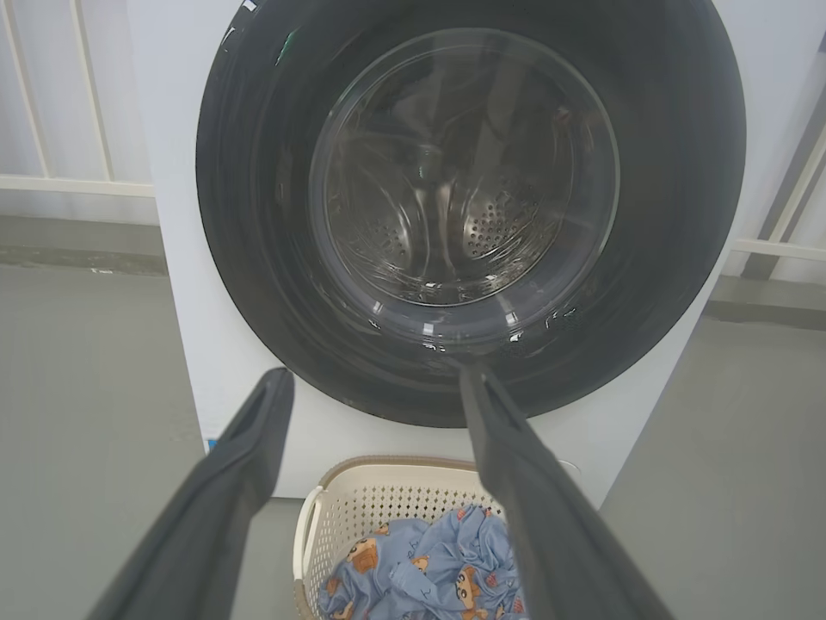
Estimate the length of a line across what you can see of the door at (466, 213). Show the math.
True span ≈ 46.6 cm
Edge pixels: (201, 213), (733, 213)
Apparent span = 733 - 201 = 532 px
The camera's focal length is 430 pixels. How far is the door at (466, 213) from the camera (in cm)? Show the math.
Depth = focal length × true span / apparent span = 430 × 46.6 / 532 = 37.7 cm
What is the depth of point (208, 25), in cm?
33.1
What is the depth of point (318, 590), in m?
0.470
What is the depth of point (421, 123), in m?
0.401
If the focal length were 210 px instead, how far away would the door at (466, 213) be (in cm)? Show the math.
Depth = focal length × true span / apparent span = 210 × 46.6 / 532 = 18.4 cm
